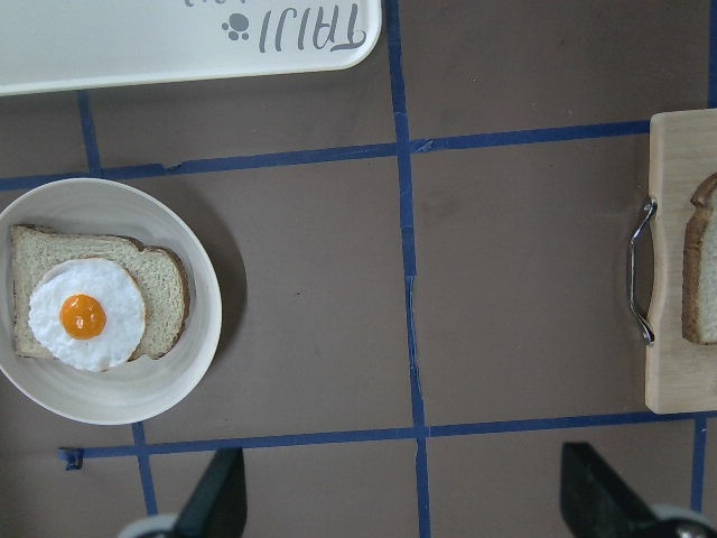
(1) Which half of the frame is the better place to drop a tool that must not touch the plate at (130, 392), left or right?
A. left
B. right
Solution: B. right
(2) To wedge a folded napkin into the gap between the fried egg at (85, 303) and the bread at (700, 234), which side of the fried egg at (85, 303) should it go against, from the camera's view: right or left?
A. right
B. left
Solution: A. right
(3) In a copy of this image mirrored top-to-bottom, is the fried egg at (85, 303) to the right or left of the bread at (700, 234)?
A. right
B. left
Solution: B. left
